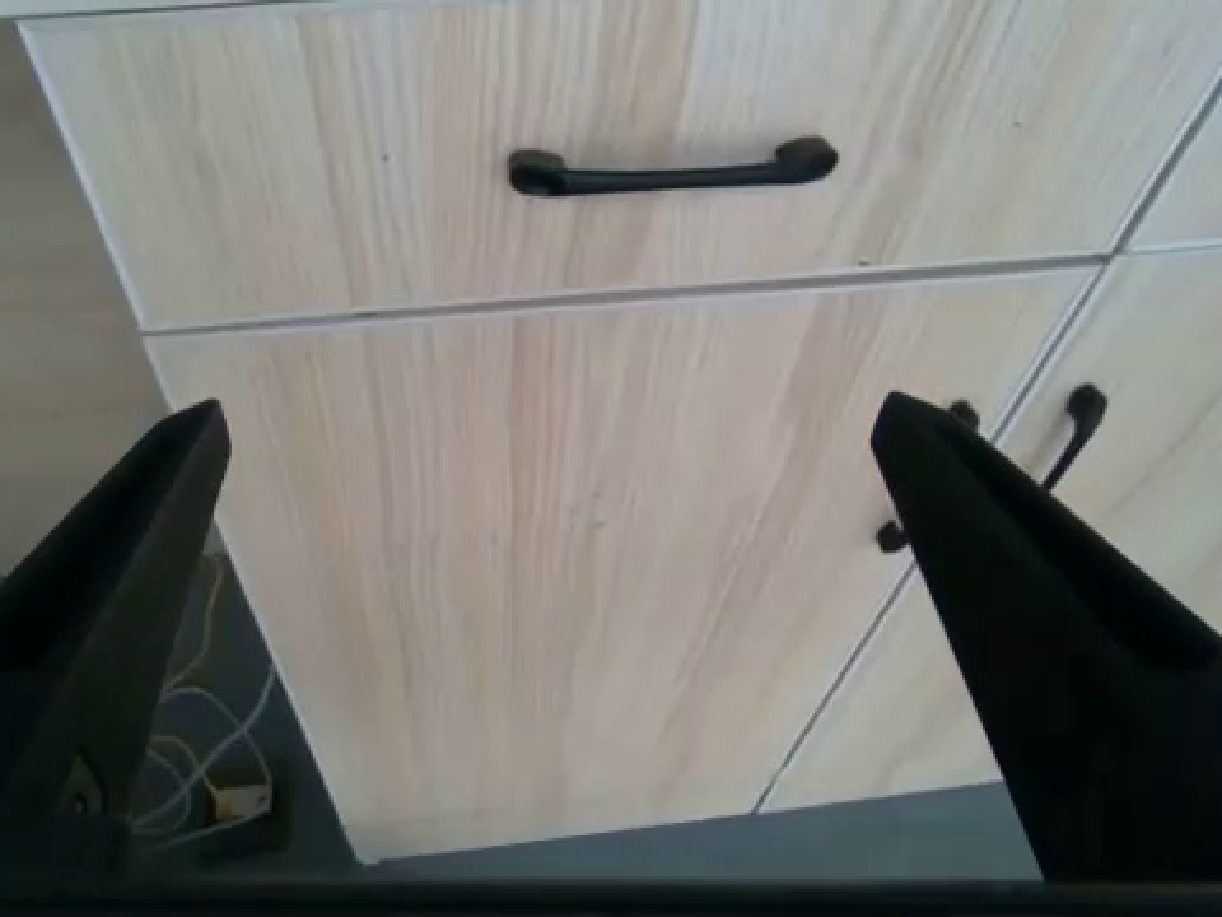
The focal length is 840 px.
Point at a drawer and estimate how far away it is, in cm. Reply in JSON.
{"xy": [299, 131], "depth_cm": 30.6}
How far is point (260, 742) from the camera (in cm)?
105.0
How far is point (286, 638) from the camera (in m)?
0.599
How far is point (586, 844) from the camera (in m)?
1.008
